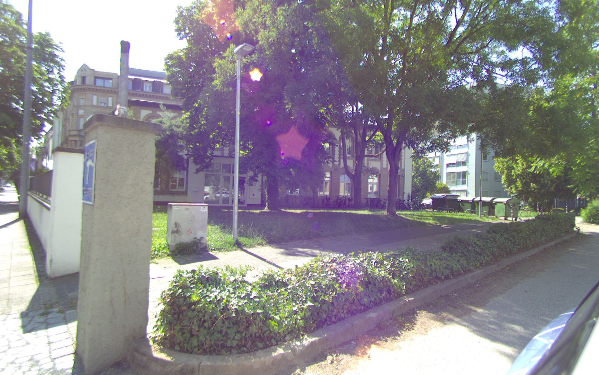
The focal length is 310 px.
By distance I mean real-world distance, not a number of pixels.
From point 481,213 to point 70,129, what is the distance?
57.9m

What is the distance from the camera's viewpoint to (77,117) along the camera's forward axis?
4786 cm

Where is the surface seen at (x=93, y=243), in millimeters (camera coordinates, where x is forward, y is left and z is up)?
(6503, 4242, -1203)

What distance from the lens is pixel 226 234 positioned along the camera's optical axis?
25.9ft

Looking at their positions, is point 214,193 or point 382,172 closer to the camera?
point 214,193

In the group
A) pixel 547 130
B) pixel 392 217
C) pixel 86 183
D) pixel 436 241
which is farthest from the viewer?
pixel 86 183

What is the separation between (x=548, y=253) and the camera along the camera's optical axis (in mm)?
8337

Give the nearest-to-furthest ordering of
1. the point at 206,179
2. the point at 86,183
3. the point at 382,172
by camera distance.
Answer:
1. the point at 206,179
2. the point at 382,172
3. the point at 86,183

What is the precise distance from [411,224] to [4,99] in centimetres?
2702

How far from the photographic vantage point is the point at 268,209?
19300mm

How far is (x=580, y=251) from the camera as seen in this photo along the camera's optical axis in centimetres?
893

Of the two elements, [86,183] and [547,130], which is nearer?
[547,130]

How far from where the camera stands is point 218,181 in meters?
25.9

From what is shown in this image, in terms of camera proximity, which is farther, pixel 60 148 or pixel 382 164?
pixel 60 148

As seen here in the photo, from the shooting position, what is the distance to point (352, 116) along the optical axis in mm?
7658

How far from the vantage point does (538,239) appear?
29.0ft

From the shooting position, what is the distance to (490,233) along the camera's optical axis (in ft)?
23.5

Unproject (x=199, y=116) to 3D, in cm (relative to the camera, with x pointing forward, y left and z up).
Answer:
(2022, 625, 421)

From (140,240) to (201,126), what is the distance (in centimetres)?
1538

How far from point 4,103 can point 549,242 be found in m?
30.2

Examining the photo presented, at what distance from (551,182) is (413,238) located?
108 feet

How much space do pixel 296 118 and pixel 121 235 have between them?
5.32 m

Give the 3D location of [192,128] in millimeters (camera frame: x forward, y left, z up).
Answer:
(18542, 6169, 3206)
